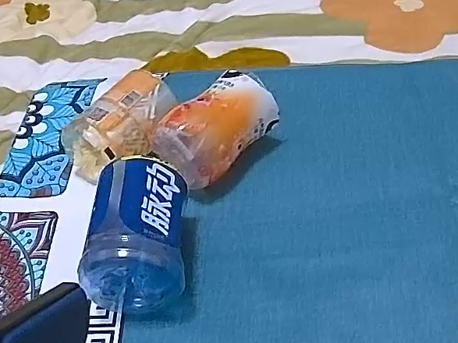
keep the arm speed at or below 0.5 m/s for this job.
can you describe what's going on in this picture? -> a clear bottle with a blue label and two crumpled-looking plastic items with orange on them are lying close together on a flat surface. the surface is mostly teal with a patterned strip on the left, and there's a floral fabric behind it. a dark object pokes in at the bottom left corner.
Please, the length of the object near (136, 230)? Reply in plain English. -> Based on the photo, the length of the object near (136, 230) is estimated at 100 millimetres.
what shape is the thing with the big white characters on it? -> it's roughly a cylinder with rounded edges.
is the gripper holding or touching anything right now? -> no, it doesn't look like it's holding or touching anything.
Can you estimate how wide the object near (136, 230) actually is? Reply in plain English. -> Edge to edge, the object near (136, 230) spans 57 millimetres.
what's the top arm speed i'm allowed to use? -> the top arm speed is 0.5 m/s.
